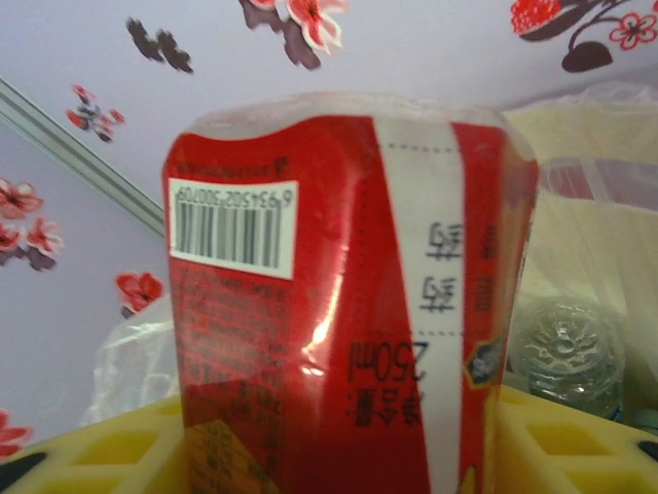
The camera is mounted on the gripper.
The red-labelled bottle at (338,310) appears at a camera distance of 0.054 m.
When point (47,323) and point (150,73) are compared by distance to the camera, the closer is point (150,73).
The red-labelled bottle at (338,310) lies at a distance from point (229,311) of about 0.018 m.
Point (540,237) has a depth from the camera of 0.224 m.
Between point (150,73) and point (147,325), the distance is 0.314 m.
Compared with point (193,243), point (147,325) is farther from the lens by 0.141 m.
